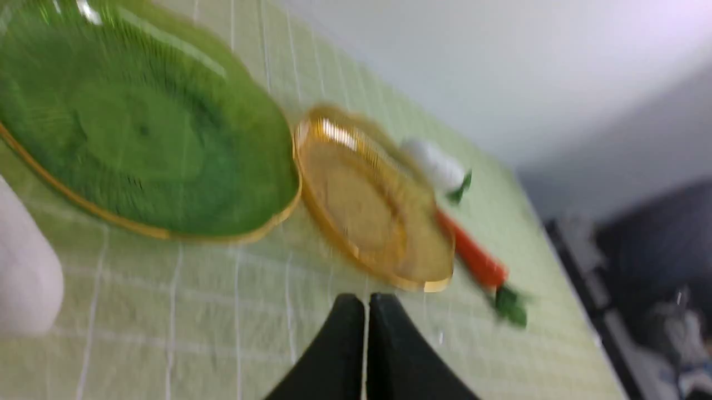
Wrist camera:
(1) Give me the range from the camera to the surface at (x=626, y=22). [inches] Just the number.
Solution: 33.4
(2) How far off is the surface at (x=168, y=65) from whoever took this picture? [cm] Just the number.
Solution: 43.6
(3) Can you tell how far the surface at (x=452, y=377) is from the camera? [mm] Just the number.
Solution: 81
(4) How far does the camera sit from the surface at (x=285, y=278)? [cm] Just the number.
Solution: 41.0
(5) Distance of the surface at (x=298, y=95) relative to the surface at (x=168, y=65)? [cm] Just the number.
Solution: 18.6
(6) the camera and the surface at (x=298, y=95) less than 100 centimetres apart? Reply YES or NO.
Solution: YES
